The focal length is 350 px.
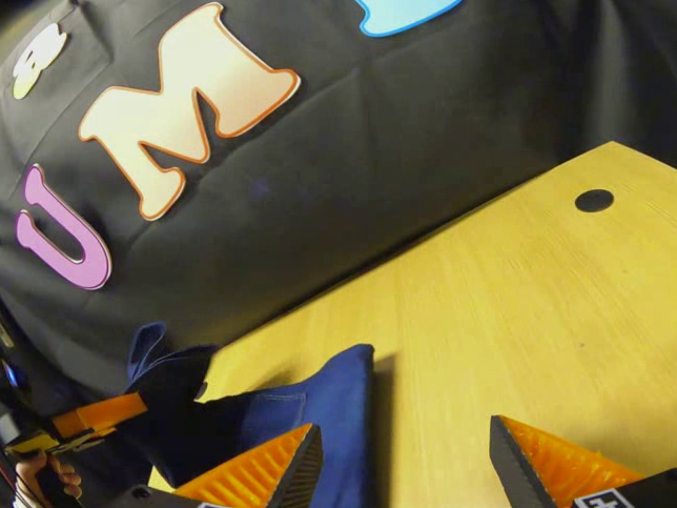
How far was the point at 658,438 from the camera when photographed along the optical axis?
12.3cm

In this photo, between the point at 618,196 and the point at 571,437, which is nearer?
the point at 571,437

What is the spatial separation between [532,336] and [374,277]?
13.42 inches

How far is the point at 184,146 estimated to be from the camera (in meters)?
0.491

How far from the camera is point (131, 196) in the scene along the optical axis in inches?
20.49

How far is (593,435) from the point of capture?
0.168 m

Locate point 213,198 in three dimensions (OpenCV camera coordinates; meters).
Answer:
(-0.215, -0.109, 0.542)

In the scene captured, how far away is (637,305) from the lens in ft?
0.742

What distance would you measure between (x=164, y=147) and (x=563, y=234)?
0.630m

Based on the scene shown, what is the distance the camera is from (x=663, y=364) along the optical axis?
165 mm

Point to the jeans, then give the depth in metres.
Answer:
[343, 439], 0.287 metres

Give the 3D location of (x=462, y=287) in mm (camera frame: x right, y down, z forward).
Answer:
(165, 50, 428)

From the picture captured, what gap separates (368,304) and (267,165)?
0.305 meters

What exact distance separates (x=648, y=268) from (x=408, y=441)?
33.4 cm

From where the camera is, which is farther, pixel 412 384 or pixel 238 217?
pixel 238 217

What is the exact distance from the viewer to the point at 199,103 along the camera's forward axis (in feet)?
1.508

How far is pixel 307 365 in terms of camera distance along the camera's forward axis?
511mm
